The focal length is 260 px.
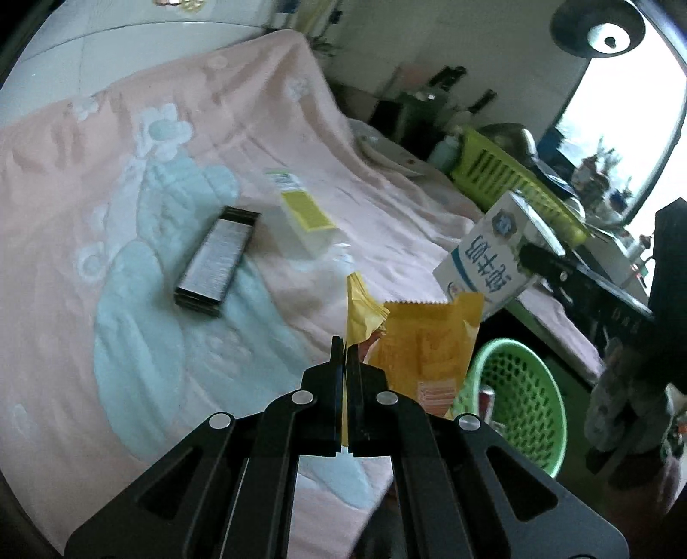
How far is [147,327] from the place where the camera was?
0.542ft

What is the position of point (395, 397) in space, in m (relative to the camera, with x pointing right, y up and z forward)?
(0.016, -0.038, 0.078)

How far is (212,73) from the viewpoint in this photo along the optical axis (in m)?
0.29

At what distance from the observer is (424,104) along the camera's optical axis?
0.58 m

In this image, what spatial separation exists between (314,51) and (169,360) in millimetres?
651

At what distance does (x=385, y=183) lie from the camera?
1.472 ft

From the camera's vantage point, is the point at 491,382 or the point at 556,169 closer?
the point at 491,382

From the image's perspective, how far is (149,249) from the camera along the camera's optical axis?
20.8 centimetres

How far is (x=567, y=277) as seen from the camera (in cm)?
12.1

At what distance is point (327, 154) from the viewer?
1.401 feet

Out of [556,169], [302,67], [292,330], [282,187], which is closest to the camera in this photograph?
[292,330]

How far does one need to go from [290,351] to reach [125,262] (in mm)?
182

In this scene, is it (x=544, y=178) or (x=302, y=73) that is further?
(x=544, y=178)

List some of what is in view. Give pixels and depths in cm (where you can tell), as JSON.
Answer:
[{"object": "yellow label", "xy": [305, 211], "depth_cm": 24.1}, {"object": "dark flat box", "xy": [216, 255], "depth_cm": 21.3}, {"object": "pink blanket", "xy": [129, 172], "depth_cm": 24.8}, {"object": "green mesh basket", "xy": [527, 407]}, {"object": "yellow snack wrapper", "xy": [425, 344], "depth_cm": 13.9}, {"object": "can", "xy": [487, 403], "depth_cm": 32.0}]

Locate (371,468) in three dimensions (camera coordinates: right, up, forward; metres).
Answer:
(0.020, -0.144, 0.163)

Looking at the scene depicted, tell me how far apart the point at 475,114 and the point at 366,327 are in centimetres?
86.5

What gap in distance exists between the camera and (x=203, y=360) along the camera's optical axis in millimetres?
172

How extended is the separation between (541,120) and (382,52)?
0.54m
